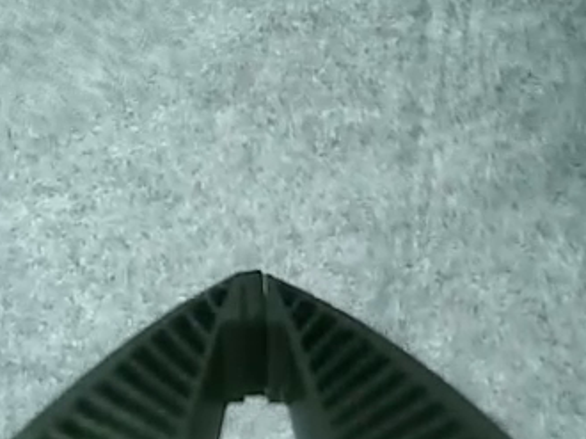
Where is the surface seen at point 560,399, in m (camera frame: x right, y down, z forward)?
(0.075, 0.050, 0.227)

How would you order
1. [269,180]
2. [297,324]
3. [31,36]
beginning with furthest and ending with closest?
[31,36]
[269,180]
[297,324]

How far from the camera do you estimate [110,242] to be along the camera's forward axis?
27.0 cm

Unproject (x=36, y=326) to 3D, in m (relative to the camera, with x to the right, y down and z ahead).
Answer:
(-0.088, 0.036, 0.280)

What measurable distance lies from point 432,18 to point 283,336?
0.475 ft

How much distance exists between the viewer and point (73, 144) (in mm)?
272

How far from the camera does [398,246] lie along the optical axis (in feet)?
0.788

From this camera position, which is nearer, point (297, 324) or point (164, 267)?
point (297, 324)

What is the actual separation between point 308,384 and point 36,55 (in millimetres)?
206

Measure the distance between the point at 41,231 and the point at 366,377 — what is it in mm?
198

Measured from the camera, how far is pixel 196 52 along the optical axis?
256 mm

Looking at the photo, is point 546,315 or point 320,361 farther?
point 546,315

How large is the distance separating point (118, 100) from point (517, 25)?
13.0 centimetres

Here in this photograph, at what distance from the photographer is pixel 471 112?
0.230 m

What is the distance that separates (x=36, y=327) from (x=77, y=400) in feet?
0.626

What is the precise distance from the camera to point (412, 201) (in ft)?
0.780

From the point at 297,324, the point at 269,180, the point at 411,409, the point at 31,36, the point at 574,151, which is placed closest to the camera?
the point at 411,409

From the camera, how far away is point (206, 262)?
259mm

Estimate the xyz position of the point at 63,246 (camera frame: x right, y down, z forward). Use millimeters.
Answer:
(-78, 9, 275)

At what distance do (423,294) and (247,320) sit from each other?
0.415 feet

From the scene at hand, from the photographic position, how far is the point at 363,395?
0.334 feet

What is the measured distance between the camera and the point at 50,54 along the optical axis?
273 millimetres
